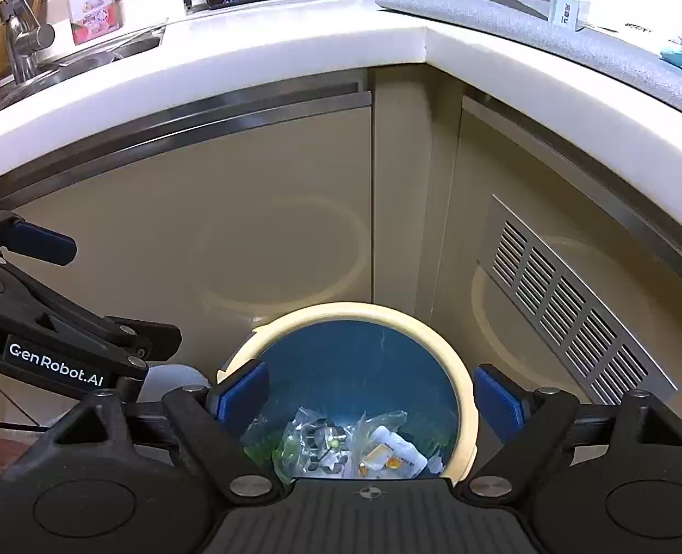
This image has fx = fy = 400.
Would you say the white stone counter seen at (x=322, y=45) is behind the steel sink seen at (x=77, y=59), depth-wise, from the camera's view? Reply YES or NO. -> NO
